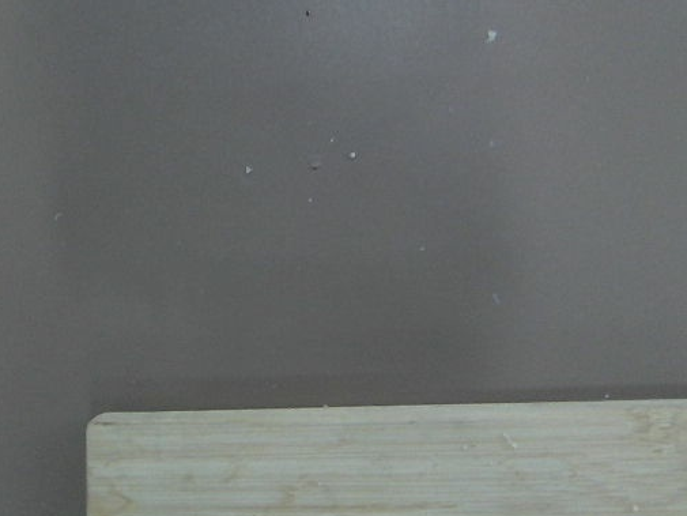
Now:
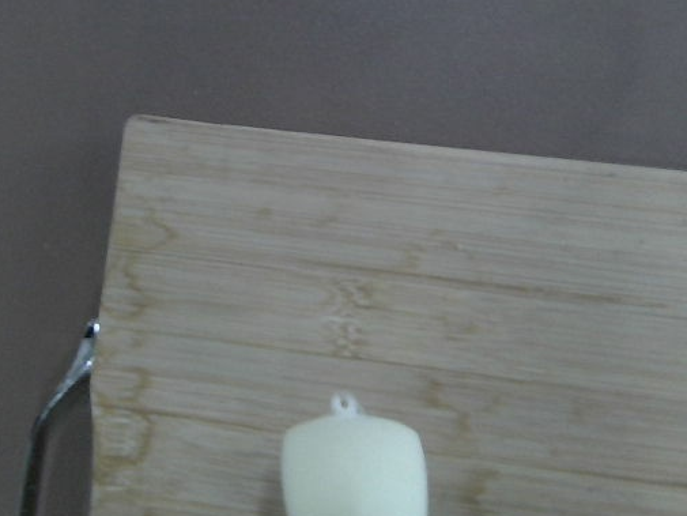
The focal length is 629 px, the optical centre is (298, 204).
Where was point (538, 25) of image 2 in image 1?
[361, 303]
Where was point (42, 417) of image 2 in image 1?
out of view
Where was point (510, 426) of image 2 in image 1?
out of view
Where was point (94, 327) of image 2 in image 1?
out of view
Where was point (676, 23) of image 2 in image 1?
[455, 290]
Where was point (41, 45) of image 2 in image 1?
[19, 359]
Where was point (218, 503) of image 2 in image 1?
out of view
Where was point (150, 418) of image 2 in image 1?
out of view
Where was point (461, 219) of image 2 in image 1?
[318, 465]
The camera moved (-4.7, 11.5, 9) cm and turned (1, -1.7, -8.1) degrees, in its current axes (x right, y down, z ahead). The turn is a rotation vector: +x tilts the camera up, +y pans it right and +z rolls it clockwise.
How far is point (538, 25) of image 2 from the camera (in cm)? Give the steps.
Match in image 1: (361, 303)
Lens distortion: small
With the camera's turn undone = (361, 303) rotated by (-1, 1.7, 8.1) degrees = (365, 324)
Disparity in y = 324 - 25 = 299 px
Pixels from centre = 324 - 204 = 120 px
Depth = (focal length * move down - pixels from centre * move ahead) / disparity = (629 * 11.5 - 120 * 9) / 299 = (7233.5 - 1080) / 299 = 6153.5 / 299 = 20.6 cm
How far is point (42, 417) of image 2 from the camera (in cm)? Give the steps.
Match in image 1: out of view, so can't triangulate
Estimated depth ≈ 19.5 cm
